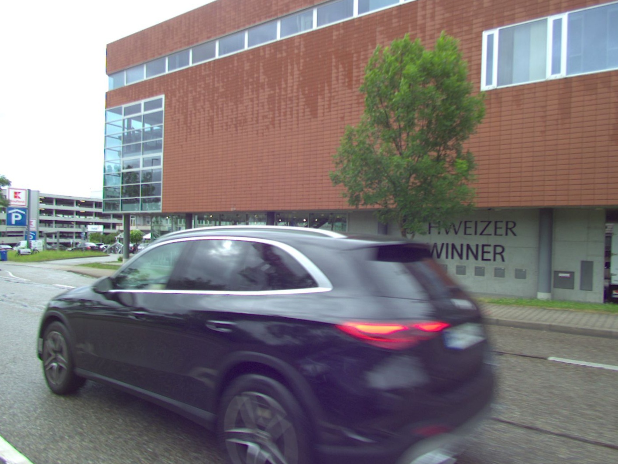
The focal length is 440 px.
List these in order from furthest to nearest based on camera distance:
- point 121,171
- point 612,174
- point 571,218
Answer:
point 121,171 → point 571,218 → point 612,174

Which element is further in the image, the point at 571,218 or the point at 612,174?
the point at 571,218

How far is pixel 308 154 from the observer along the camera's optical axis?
2454 centimetres

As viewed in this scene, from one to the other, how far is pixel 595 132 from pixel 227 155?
1912cm

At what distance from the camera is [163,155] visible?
30975 millimetres

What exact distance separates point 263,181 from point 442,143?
44.2ft

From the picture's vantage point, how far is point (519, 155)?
1919 centimetres

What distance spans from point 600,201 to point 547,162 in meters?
2.38

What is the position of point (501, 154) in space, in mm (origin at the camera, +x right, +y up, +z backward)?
(8221, 3267, -19554)

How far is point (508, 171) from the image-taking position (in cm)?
1939

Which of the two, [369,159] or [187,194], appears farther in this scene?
[187,194]

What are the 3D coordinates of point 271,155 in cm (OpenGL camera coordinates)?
(-231, 441, -2595)

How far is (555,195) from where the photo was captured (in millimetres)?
18488

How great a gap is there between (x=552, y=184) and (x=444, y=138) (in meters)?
6.90

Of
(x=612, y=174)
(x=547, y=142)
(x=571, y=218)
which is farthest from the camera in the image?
(x=571, y=218)

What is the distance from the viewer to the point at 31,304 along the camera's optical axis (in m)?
11.8

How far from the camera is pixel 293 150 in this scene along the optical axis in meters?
25.1

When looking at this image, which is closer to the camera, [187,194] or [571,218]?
[571,218]

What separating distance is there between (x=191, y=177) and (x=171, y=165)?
88.9 inches

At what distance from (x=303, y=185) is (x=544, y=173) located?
11.5 metres

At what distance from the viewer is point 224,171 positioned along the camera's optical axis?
91.3ft

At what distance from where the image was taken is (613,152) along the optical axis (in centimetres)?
1757

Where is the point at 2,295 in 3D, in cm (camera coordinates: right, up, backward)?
(-1035, -208, -1388)
